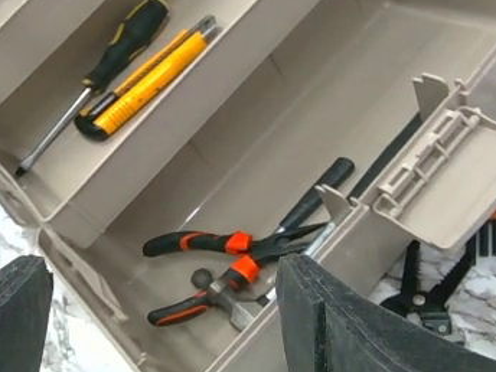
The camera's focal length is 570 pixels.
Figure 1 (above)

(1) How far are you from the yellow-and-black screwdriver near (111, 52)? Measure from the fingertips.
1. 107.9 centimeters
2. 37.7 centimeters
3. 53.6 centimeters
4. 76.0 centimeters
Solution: 2
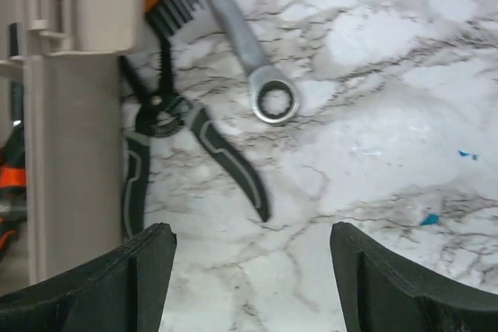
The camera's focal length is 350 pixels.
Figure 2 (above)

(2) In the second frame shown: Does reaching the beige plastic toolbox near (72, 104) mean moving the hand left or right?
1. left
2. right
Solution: 1
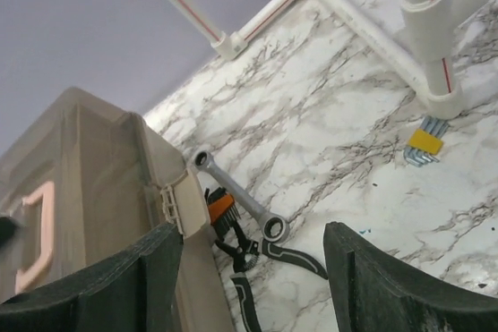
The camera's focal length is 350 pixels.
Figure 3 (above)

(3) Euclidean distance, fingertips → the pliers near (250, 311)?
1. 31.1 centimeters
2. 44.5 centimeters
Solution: 1
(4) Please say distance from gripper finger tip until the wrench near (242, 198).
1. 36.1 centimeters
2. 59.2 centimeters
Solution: 1
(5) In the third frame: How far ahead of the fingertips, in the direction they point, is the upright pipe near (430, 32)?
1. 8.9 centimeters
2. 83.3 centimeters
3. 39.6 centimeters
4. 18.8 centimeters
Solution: 4
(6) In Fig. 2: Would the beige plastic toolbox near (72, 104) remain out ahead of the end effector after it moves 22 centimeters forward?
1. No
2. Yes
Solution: 1
